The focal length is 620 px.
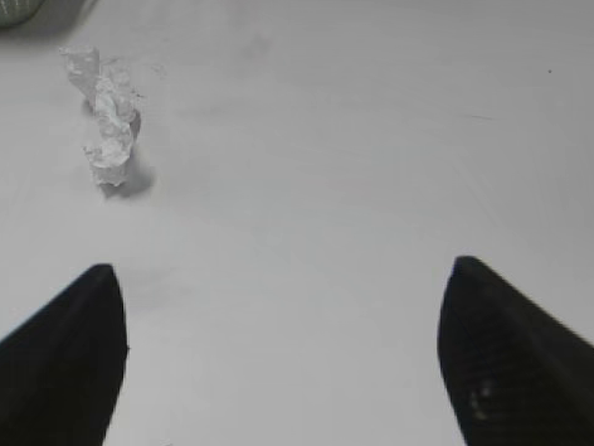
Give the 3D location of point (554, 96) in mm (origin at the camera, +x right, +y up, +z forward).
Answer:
(196, 96, 468)

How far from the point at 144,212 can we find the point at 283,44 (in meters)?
0.187

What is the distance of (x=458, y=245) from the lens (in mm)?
383

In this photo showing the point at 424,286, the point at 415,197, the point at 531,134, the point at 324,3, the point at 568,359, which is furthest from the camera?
the point at 324,3

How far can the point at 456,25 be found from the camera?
51.0 centimetres

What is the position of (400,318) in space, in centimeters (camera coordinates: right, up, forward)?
(5.8, -5.3, 35.2)

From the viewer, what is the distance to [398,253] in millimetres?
376

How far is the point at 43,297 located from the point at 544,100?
37.2 cm

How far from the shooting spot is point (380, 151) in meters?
0.423

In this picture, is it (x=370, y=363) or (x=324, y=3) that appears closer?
(x=370, y=363)

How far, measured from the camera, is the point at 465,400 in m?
0.112

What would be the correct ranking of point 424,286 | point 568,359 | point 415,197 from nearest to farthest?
point 568,359 → point 424,286 → point 415,197

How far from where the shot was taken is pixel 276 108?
1.441 ft

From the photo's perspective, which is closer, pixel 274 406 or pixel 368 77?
pixel 274 406

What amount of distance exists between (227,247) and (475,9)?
318 millimetres

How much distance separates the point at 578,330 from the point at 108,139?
0.997 feet

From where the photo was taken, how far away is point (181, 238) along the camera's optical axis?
370mm

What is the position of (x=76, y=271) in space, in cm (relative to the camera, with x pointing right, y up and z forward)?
(-12.5, -2.7, 35.2)

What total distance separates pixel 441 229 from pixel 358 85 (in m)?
0.136

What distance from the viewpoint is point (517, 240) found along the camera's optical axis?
38.9 cm

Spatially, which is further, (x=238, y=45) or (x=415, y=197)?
(x=238, y=45)

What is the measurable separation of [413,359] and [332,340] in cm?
4.4

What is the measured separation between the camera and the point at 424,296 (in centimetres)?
36.1
